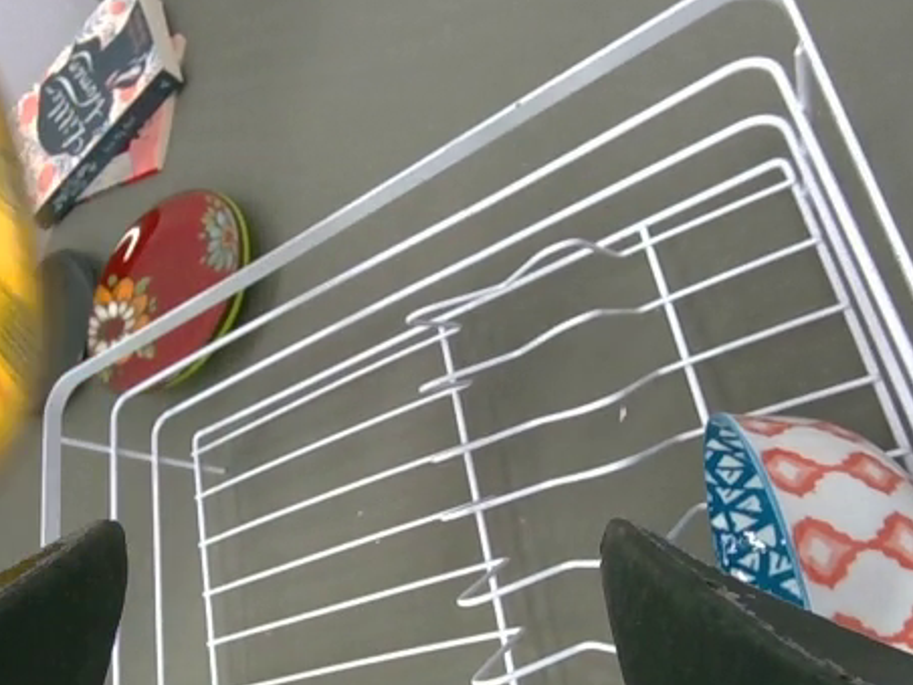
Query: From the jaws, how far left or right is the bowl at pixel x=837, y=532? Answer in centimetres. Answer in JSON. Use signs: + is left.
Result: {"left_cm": -11.7}
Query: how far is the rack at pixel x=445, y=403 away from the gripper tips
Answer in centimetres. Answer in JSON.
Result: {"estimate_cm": 28.4}
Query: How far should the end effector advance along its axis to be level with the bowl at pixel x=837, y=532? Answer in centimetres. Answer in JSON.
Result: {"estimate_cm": 2.5}
